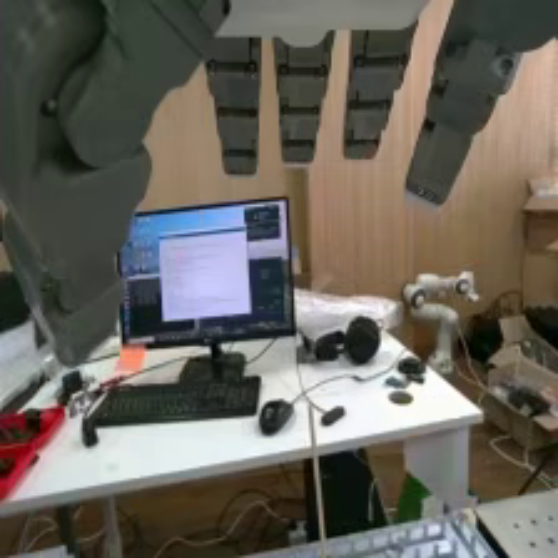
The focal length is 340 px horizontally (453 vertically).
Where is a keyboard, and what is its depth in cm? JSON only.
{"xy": [153, 404], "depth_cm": 91.3}
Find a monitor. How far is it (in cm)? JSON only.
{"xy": [212, 275], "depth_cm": 105.9}
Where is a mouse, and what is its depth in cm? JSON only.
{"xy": [275, 414], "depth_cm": 79.6}
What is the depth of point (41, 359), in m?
1.011
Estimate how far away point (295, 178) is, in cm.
271.4
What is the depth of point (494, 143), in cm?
285.1
